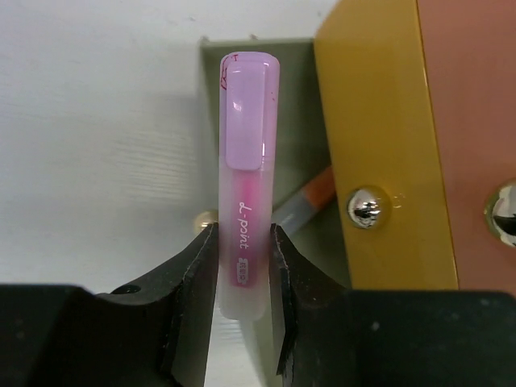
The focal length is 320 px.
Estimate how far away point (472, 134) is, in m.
0.113
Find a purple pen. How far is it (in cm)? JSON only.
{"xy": [250, 74], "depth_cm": 12.5}
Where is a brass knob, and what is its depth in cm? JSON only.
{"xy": [501, 207], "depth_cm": 9.2}
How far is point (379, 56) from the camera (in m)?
0.153
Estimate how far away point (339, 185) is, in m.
0.198
